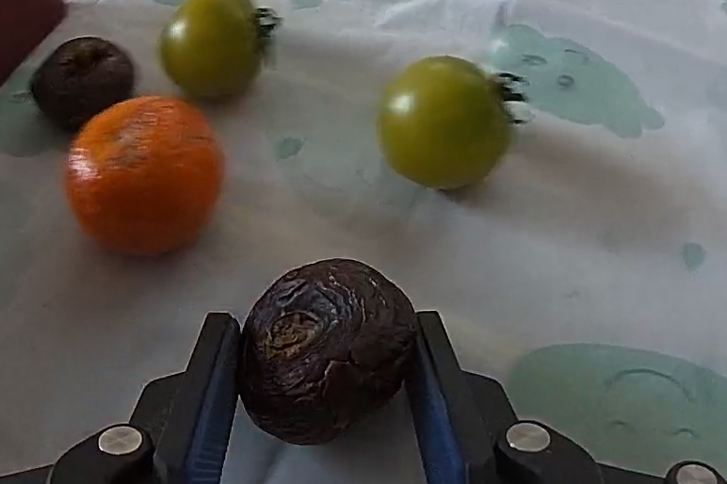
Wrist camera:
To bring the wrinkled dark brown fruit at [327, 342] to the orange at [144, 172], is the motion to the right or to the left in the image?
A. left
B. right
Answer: A. left
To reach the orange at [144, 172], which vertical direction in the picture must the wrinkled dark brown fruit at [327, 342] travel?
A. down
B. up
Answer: B. up
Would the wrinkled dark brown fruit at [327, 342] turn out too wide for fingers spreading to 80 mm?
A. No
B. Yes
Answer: A. No
